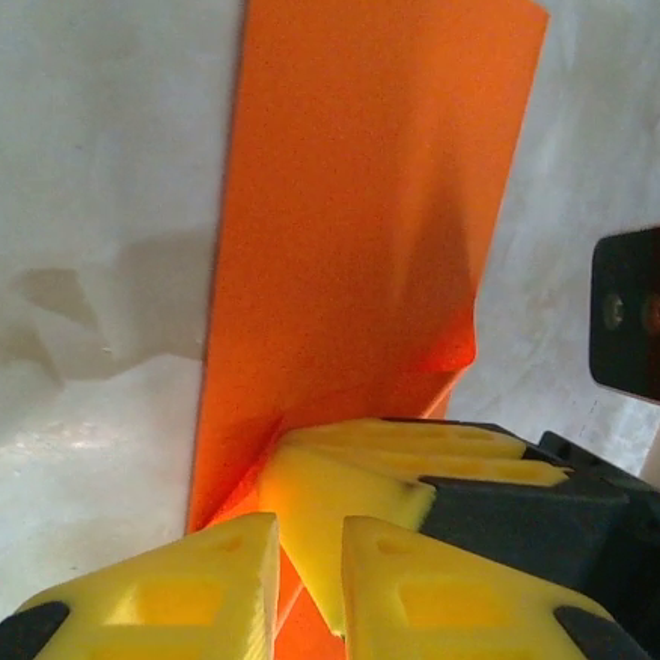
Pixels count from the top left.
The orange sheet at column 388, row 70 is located 96 mm from the end effector's fingertips.
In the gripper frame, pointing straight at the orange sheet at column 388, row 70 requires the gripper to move up.
